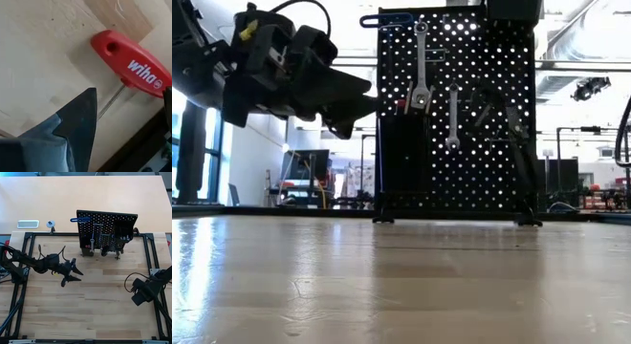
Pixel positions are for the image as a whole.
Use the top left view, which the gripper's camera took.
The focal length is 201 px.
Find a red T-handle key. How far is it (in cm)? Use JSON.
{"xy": [133, 67], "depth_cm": 12.9}
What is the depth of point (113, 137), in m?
0.161
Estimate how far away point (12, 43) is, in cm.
11.1
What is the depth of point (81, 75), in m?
0.133
